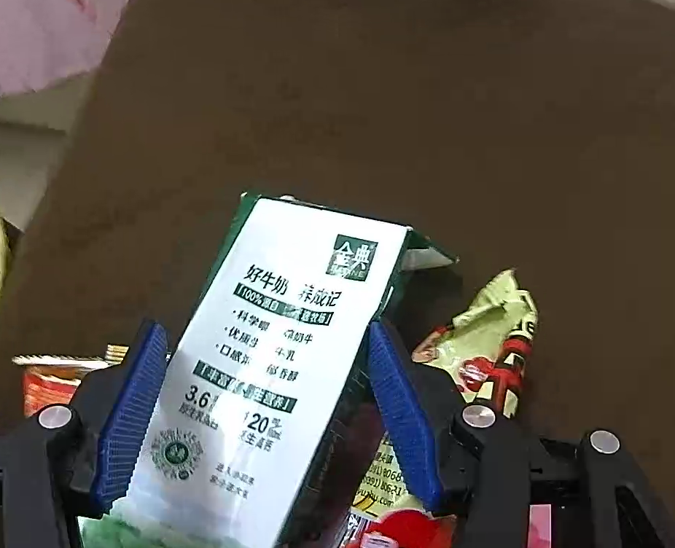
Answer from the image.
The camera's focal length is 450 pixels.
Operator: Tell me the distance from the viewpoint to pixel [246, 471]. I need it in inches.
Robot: 4.4 in.
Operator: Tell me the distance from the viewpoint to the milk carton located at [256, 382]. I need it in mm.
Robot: 121 mm, roughly.
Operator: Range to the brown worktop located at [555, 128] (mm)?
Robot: 184 mm or so.
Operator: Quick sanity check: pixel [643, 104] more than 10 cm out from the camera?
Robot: Yes.
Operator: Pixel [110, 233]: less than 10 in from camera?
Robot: Yes.
